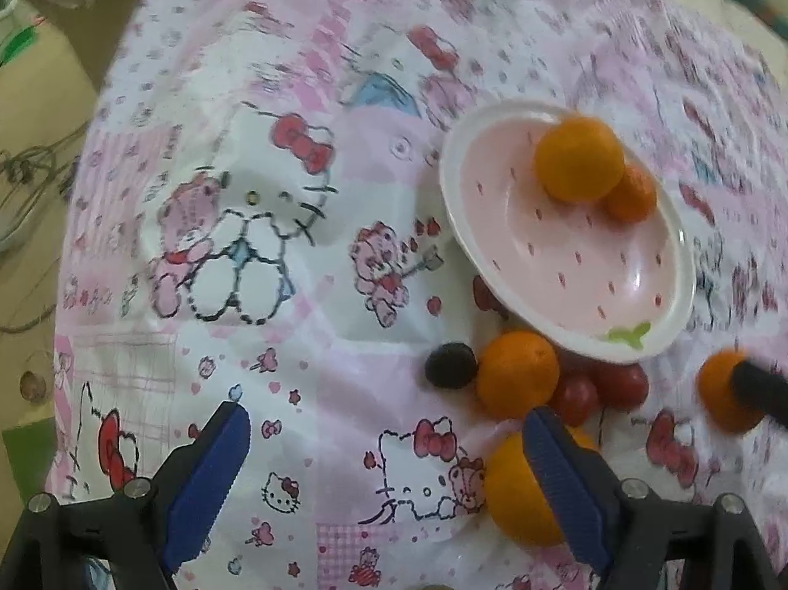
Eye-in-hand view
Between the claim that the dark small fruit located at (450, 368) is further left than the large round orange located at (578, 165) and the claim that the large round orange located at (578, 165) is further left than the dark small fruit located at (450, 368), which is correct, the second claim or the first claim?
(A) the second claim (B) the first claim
B

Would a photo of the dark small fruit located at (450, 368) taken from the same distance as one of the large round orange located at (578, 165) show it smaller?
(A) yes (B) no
A

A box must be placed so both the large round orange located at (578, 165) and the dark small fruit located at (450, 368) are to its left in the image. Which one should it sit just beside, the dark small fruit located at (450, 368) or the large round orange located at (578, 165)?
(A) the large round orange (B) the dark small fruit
A

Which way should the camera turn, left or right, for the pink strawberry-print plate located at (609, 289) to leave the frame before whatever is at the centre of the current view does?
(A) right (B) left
B

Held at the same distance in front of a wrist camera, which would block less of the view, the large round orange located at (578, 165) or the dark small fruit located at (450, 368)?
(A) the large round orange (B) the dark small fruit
B

